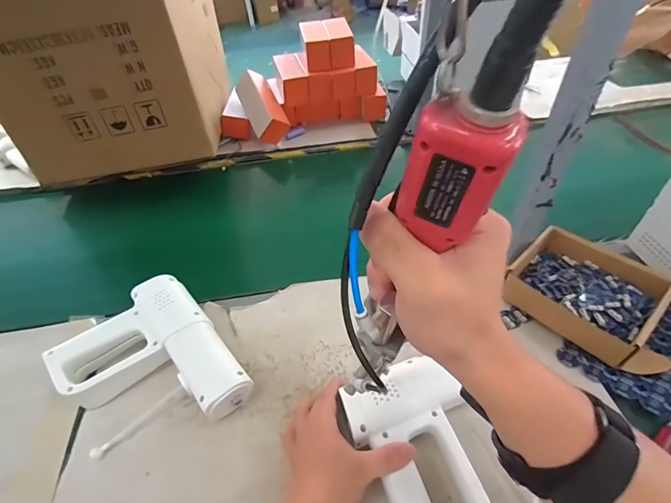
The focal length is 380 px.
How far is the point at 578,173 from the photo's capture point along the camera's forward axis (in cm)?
95.9

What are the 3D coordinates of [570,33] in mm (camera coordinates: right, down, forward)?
(235, -219, 393)

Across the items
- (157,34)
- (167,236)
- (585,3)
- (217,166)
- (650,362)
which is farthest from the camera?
(167,236)

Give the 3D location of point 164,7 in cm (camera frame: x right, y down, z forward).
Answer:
(-29.2, -41.4, 64.1)

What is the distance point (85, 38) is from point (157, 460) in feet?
2.222

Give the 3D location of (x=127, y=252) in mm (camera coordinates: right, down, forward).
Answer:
(-533, 2, 963)

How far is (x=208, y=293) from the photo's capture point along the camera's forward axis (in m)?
1.026

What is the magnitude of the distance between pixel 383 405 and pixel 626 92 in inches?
43.47

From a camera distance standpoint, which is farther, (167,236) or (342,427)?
(167,236)

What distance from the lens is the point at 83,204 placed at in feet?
2.885

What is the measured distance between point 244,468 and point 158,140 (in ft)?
2.111

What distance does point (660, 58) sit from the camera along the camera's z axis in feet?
3.702

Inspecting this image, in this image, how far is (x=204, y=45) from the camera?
2.892ft

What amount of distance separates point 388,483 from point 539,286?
33.6cm

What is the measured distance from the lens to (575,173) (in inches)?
38.03

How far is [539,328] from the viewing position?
528 mm

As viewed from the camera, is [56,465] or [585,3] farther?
[56,465]

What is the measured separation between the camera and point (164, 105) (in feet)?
2.374

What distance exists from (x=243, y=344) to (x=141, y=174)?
0.548 metres

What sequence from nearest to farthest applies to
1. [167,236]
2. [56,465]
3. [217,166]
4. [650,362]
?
[56,465] → [650,362] → [217,166] → [167,236]

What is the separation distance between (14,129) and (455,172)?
2.915ft

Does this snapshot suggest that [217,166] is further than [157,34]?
Yes

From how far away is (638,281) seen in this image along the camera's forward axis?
1.745 ft
